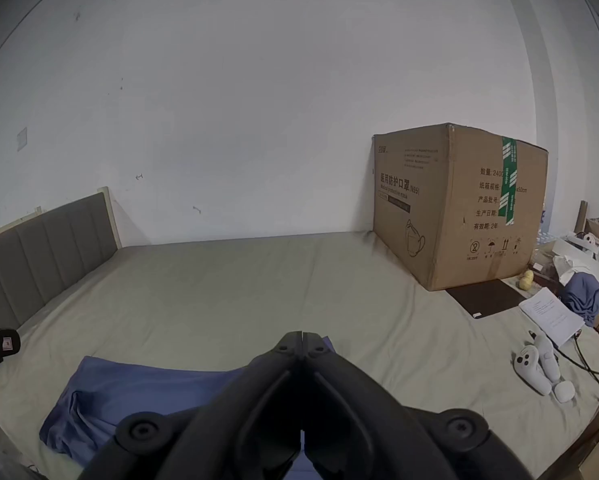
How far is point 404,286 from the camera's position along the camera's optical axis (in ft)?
2.217

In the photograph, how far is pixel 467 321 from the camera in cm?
48.0

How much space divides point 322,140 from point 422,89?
637mm

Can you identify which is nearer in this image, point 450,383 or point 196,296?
point 450,383

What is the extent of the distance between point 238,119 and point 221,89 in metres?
0.185

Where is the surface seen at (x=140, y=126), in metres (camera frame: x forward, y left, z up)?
(0.948, 0.861, 0.612)

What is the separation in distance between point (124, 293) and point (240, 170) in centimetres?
76.1

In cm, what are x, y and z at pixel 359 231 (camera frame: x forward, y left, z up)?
(118.7, -31.9, 4.4)

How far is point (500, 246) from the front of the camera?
23.11 inches

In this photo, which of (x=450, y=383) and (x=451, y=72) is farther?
(x=451, y=72)

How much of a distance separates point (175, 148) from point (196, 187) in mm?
240

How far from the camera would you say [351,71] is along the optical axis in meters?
0.914

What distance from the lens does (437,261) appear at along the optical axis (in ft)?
1.985

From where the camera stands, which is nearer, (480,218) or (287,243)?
(480,218)

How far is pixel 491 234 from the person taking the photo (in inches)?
22.49

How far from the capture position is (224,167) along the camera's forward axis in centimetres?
107.0

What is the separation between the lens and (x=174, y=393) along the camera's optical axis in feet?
1.116

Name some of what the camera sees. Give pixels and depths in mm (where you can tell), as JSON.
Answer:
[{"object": "paper sheet", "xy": [549, 313]}, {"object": "shirt", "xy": [130, 389], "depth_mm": 326}]
